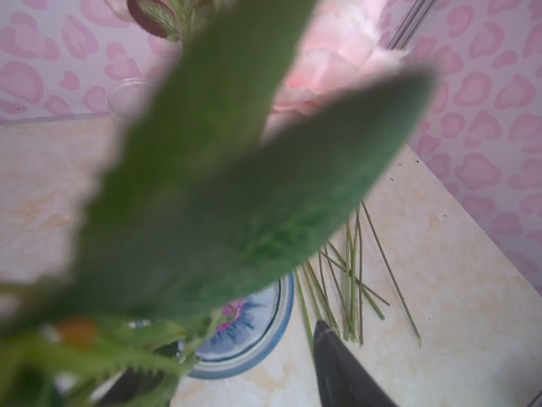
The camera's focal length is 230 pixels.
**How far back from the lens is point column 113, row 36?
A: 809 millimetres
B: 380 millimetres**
B

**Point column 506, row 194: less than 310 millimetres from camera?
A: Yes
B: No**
B

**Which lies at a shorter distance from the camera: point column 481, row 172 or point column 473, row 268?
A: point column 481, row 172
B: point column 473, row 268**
B

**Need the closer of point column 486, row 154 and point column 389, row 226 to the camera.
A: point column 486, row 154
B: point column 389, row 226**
B

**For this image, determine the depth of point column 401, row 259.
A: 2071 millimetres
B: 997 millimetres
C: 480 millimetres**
C

